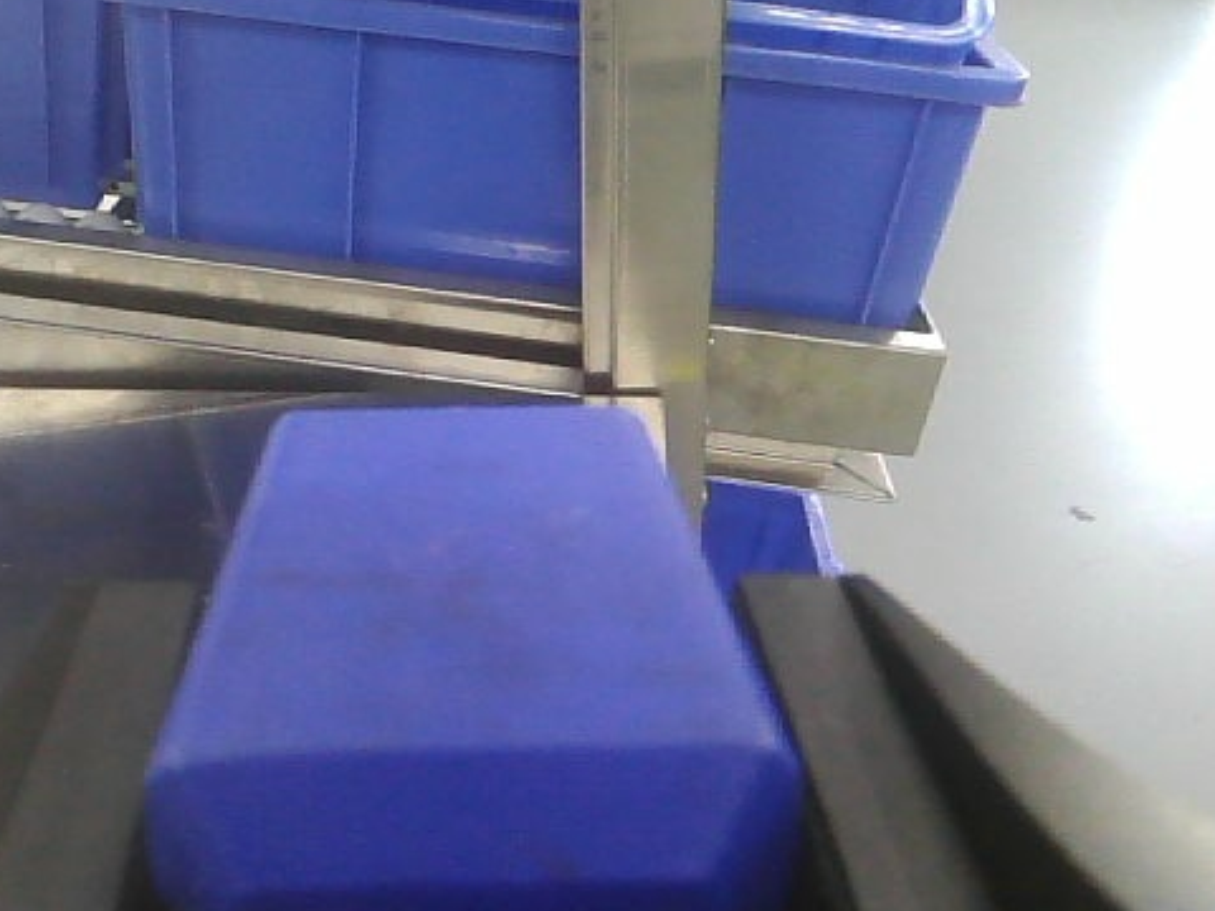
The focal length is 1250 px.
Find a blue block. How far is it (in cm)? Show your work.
Position in the image: (477, 737)
Endpoints: (178, 689), (765, 689)
Apparent size = 765 − 178 = 587 px
Real size ≈ 4.0 cm
Distance = focal length × real size ÷ apparent size = 1250 × 4.0 ÷ 587 = 8.5 cm
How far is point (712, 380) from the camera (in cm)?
68.8
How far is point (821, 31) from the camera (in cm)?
62.1
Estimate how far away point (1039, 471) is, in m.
1.795
